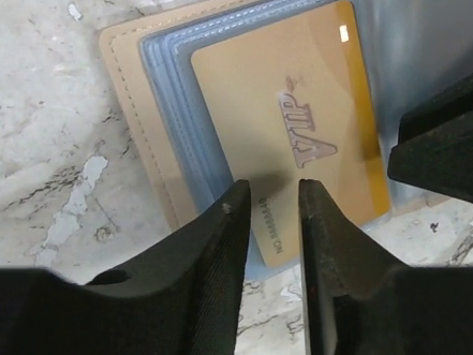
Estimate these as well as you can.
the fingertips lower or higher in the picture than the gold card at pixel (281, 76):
lower
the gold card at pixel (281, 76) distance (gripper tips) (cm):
4
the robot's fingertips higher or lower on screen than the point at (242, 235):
higher
